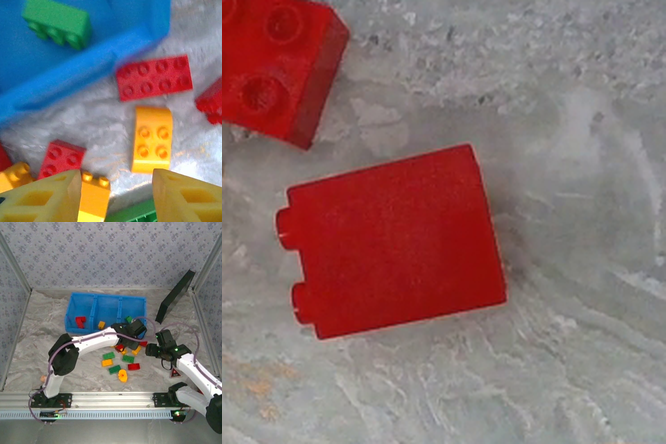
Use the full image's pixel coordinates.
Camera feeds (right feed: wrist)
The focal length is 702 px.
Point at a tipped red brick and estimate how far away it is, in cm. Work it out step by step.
Location: (392, 242)
Edge pixels: (301, 262), (492, 222)
Size in pixels = sqrt((492 - 301)**2 + (262 - 222)**2) = 195 px
True size ~ 3.8 cm
Depth = focal length * true size / size in pixels = 702 * 3.8 / 195 = 13.7 cm
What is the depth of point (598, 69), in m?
0.161
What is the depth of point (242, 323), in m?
0.176
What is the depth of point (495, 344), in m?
0.163
